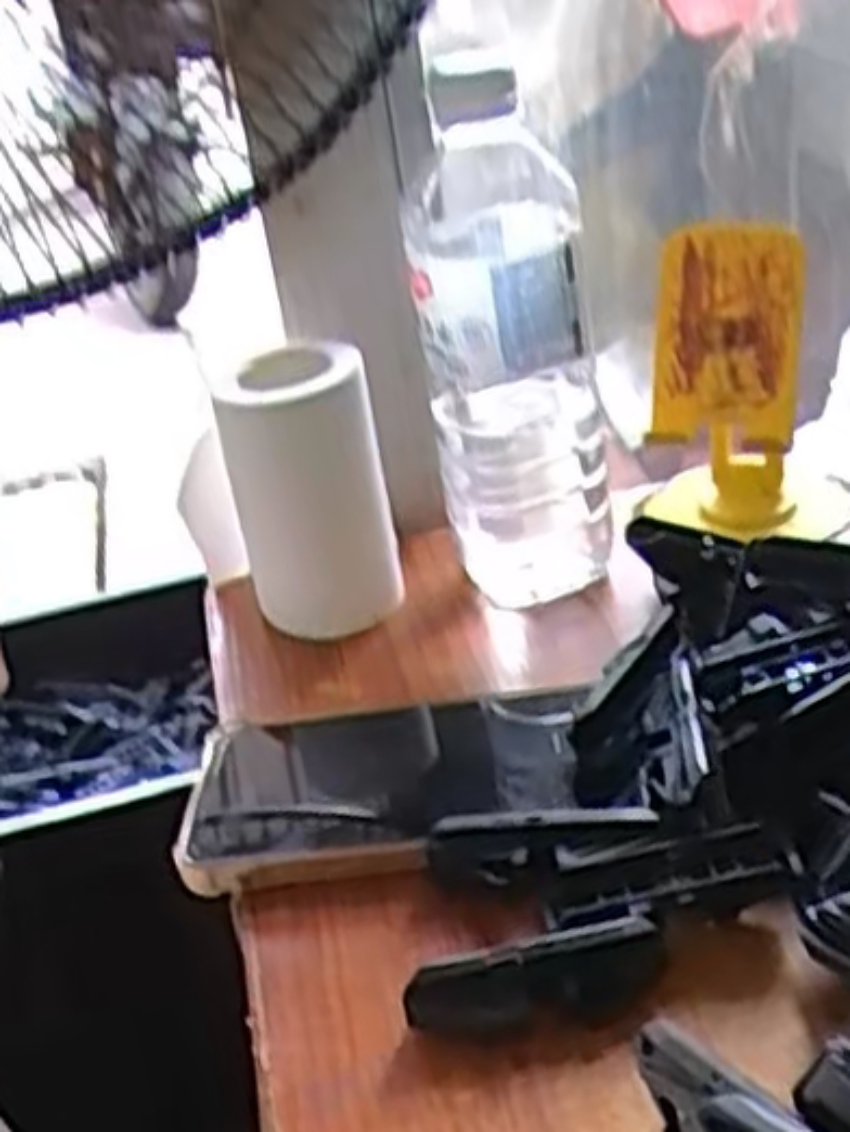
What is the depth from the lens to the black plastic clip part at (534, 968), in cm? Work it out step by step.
Edge pixels: (405, 1012), (665, 953)
Real span across the view ≈ 7.5 cm
Span in pixels = sqrt((665 - 405)^2 + (1012 - 953)^2) = 267 px
Focal length ≈ 1470 px
Distance = focal length * real span / span in pixels = 1470 * 7.5 / 267 = 41.3 cm
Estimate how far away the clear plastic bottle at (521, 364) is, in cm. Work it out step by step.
Edge pixels: (472, 55), (536, 607)
Real span across the view ≈ 22.4 cm
Span in pixels = sqrt((536 - 472)^2 + (607 - 55)^2) = 556 px
Distance = focal length * real span / span in pixels = 1470 * 22.4 / 556 = 59.2 cm
